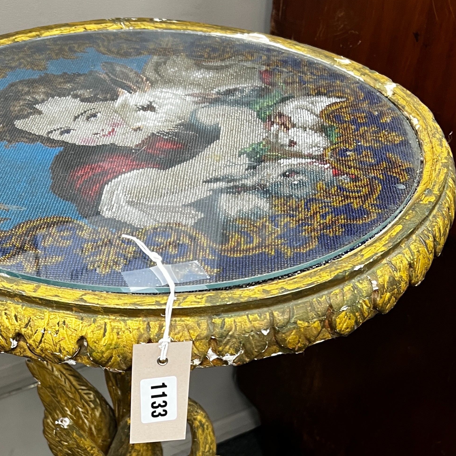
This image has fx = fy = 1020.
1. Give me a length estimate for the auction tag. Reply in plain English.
Roughly 2.8 in.
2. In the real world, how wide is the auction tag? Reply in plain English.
It's about 1.5 in across.
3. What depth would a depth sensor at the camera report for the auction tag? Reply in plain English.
27.7 in.
